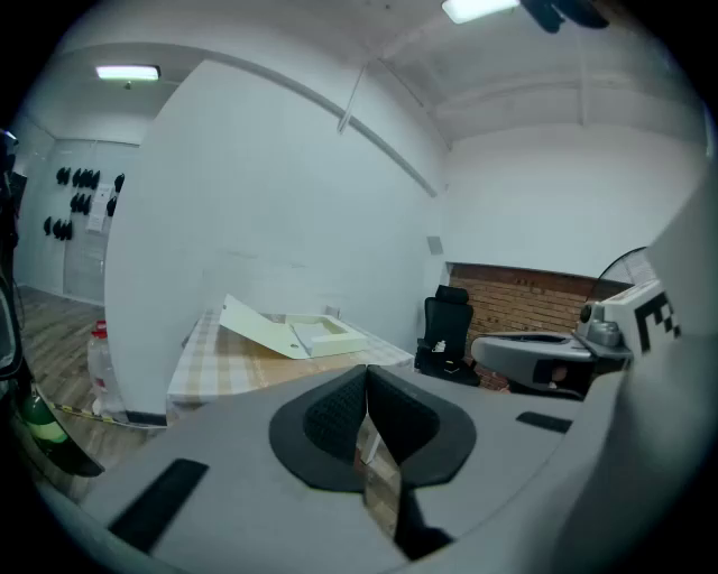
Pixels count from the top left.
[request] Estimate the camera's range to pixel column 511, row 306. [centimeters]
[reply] About 129.7 cm.
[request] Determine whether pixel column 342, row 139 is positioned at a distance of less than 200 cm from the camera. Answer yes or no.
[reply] Yes.
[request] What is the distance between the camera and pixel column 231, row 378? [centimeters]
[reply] About 30.9 cm.
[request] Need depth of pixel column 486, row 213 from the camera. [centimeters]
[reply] About 137.9 cm.
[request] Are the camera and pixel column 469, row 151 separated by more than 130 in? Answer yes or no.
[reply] No.
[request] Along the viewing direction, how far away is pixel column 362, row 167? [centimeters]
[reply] About 106.6 cm.
